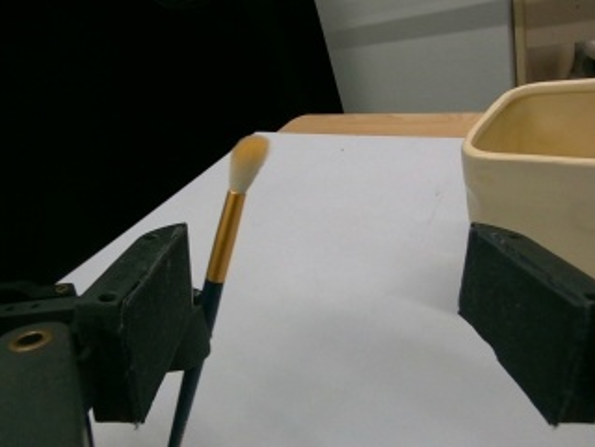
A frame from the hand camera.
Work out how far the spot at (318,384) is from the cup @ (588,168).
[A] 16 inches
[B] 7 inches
[B]

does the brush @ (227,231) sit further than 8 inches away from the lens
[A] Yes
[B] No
[B]

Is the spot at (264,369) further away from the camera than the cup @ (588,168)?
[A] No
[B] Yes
[B]

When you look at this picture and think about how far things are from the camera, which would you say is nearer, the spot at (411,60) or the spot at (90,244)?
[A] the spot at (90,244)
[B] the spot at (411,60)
[A]

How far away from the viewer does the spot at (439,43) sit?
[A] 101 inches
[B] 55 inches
[B]

